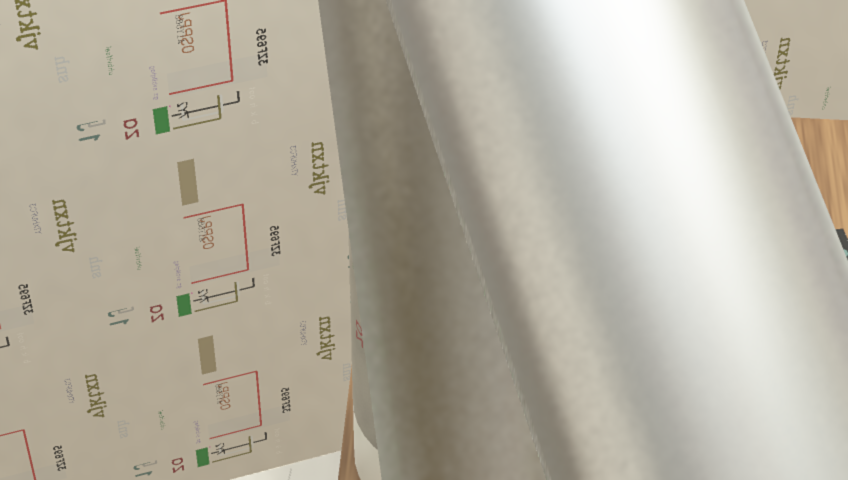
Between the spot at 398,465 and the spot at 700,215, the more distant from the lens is the spot at 398,465.
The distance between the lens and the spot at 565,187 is 13.8 inches.
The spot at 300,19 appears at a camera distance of 44.6 inches.
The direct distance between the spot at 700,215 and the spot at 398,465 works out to 9.3 inches.
